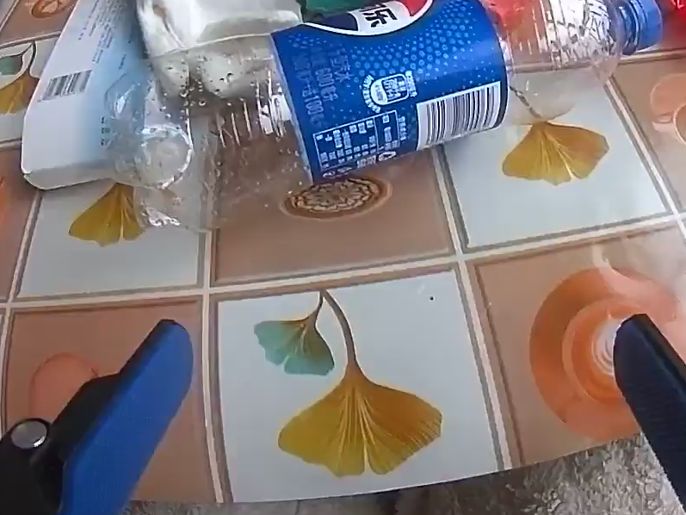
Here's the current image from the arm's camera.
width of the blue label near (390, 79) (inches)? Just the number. 3.0
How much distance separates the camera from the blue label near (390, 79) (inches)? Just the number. 7.0
